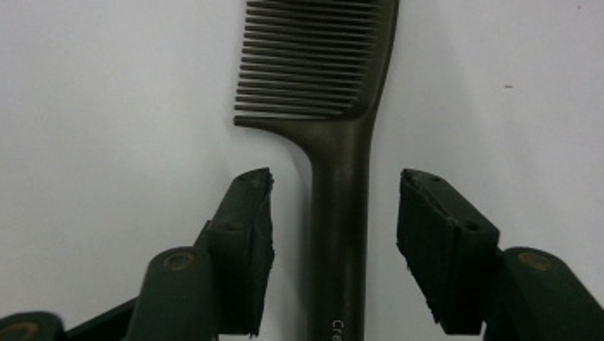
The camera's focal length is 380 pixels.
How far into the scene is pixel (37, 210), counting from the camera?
117 mm.
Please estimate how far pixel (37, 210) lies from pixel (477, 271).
126 mm.
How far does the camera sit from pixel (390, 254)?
135 mm.
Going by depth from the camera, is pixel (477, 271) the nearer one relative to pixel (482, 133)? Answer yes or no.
Yes.
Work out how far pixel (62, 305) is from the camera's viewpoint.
118 mm.
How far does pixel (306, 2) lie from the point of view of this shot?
123 mm.
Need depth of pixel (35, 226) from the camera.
117 mm.
